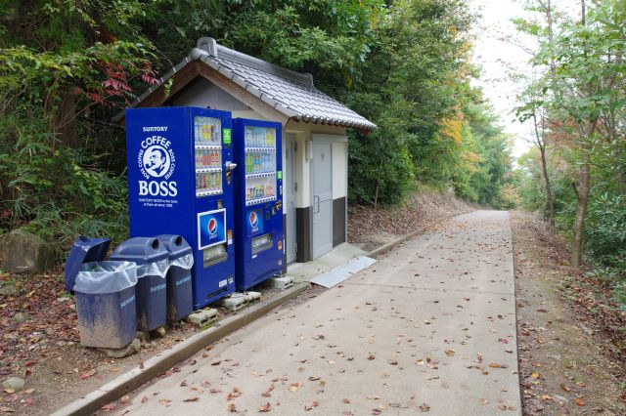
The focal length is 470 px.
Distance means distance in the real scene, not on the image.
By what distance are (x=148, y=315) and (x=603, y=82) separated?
9208 millimetres

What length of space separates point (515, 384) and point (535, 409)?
0.38m

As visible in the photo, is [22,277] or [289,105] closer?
[22,277]

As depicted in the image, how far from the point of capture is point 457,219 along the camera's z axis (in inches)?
869

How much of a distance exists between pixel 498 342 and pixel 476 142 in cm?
3428

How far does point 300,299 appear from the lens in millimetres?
7484

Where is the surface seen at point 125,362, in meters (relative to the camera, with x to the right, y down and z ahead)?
(-1.83, 1.51, 4.59)

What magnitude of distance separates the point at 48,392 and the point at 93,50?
15.3 ft

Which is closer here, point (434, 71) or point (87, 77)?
point (87, 77)

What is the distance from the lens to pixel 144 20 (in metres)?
9.07

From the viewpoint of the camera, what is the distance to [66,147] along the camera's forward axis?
749 centimetres

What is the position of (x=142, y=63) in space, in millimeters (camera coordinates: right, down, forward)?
(-3107, -2626, 8562)

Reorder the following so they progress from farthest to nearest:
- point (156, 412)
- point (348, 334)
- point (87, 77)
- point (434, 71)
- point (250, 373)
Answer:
point (434, 71) → point (87, 77) → point (348, 334) → point (250, 373) → point (156, 412)

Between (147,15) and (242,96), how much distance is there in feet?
9.25

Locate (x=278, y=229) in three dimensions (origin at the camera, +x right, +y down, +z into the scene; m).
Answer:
(-0.57, 0.36, 7.70)

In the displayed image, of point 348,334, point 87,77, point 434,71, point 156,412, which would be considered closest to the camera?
point 156,412

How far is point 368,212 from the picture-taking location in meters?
16.4

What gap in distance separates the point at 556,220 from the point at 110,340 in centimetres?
1528

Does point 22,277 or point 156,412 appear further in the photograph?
point 22,277

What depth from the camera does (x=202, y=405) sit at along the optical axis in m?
4.00

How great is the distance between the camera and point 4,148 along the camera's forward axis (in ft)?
22.7

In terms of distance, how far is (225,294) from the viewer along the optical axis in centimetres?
636

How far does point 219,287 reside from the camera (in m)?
6.20
